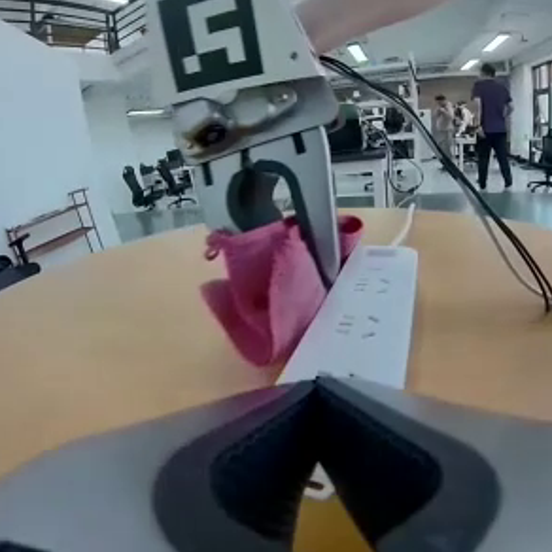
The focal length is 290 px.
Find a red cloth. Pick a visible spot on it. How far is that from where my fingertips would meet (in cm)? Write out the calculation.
Where the fingertips would meet: pixel (333, 372), depth ≈ 11.0 cm
Red cloth: pixel (259, 327), depth ≈ 15.3 cm
Forward = object depth − fingertip depth = 15.3 − 11.0 = 4.3 cm
Right of the fingertips ≈ -3.8 cm
Down from the fingertips ≈ -0.5 cm
Total distance = √(forward² + right² + down²) = √(4.3² + (-3.8)² + (-0.5)²) = 5.8 cm
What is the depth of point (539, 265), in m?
0.238
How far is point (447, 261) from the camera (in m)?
0.279
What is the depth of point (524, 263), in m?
0.247
